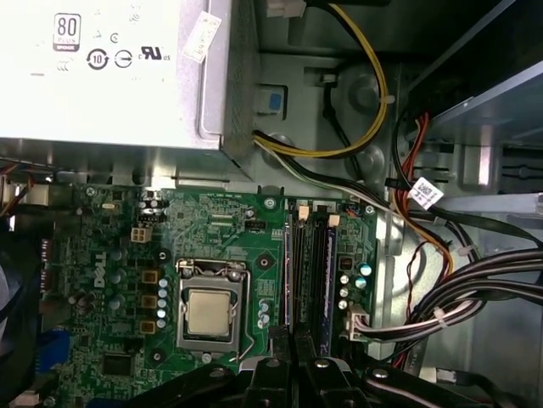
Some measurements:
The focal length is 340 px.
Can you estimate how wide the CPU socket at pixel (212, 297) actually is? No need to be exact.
2 in
